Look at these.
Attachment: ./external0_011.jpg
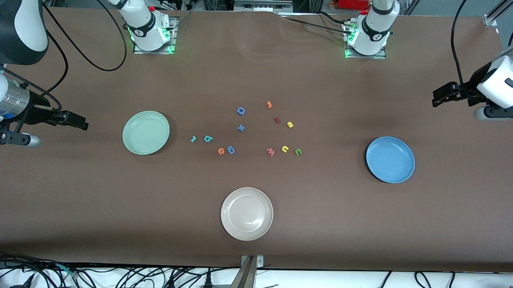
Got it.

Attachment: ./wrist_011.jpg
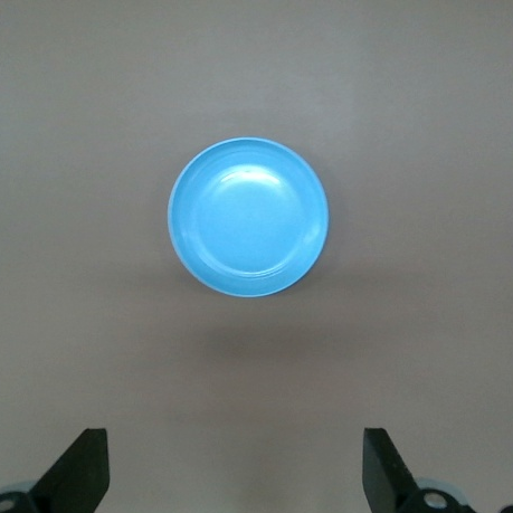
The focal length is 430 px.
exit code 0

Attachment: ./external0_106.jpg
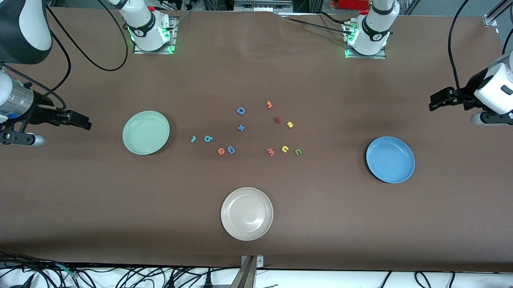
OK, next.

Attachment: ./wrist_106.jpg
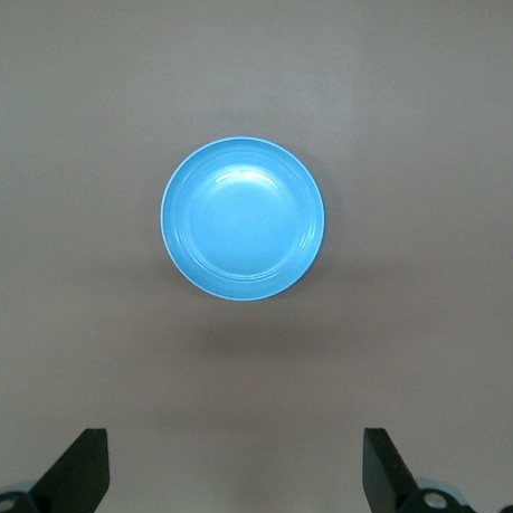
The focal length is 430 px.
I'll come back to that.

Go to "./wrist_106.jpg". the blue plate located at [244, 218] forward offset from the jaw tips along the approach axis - 39 cm
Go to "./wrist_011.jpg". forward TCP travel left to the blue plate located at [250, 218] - 40 cm
